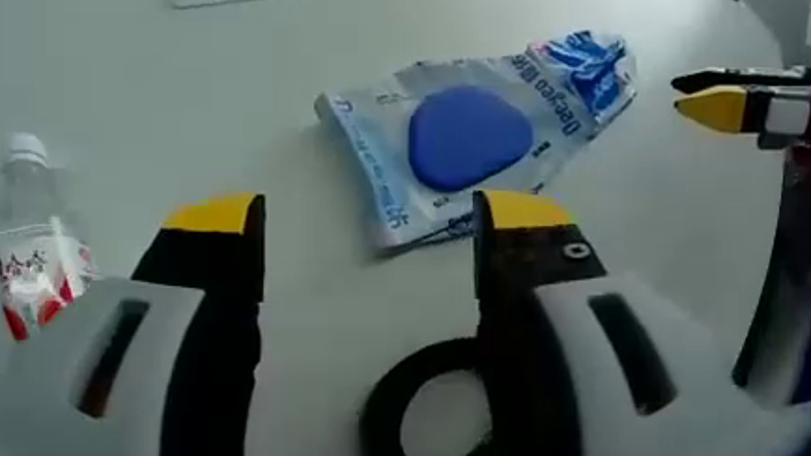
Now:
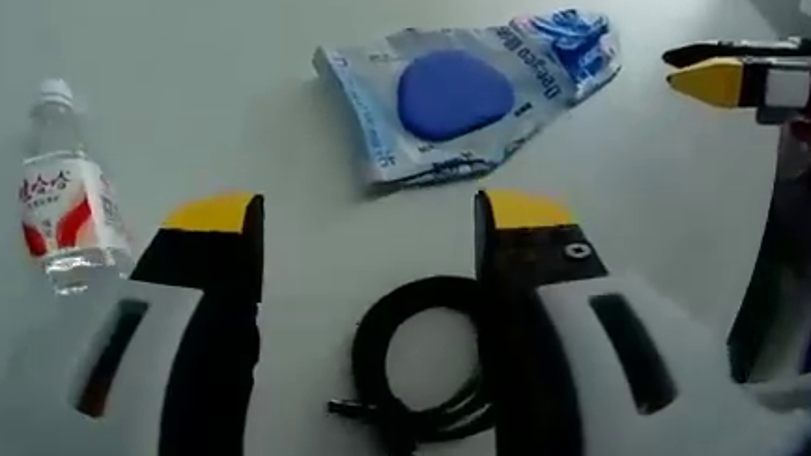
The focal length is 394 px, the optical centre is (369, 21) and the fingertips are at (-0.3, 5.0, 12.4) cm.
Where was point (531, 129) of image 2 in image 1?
[550, 171]
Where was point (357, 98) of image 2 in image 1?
[365, 148]
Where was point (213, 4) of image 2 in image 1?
[202, 33]
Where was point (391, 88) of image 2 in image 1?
[401, 133]
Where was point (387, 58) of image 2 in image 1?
[397, 98]
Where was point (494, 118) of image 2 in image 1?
[511, 161]
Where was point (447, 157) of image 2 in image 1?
[463, 211]
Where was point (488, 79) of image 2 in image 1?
[504, 116]
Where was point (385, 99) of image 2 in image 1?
[395, 147]
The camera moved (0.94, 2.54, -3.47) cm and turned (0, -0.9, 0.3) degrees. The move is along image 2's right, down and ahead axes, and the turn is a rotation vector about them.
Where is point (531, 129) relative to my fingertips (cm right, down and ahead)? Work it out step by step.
Match in image 1: (550, 171)
Lens distortion: too large to triangulate
Depth ~ 29.5 cm
Right of the camera ~ 13.3 cm
Down from the camera ~ 8.9 cm
Offset = (right, down, depth) - fingertips = (13.3, 8.9, 29.5) - (-0.3, 5.0, 12.4) = (13.6, 3.9, 17.1) cm
Would closing now pinch that exact spot? no
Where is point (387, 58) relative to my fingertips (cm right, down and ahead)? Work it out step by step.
Match in image 1: (397, 98)
Lens distortion: small
With the camera's turn undone = (397, 98) rotated by (0, 0.9, -0.3) degrees = (404, 98)
Disparity in y = 98 - 58 = 40 px
Pixels from centre = 98 - 21 = 77 px
Depth = (focal length * move down - pixels from centre * move ahead) / disparity = (394 * 2.54 - 77 * (-3.47)) / 40 = (1000.76 - (-267.19)) / 40 = 1267.95 / 40 = 31.7 cm
Right of the camera = (x - centre x) * depth / focal length = (387 - 369) * 31.7 / 394 = 1.4 cm
Down from the camera = (y - centre y) * depth / focal length = (58 - 21) * 31.7 / 394 = 3.0 cm
Offset = (right, down, depth) - fingertips = (1.4, 3.0, 31.7) - (-0.3, 5.0, 12.4) = (1.7, -2.0, 19.3) cm
Would closing now pinch that exact spot? no
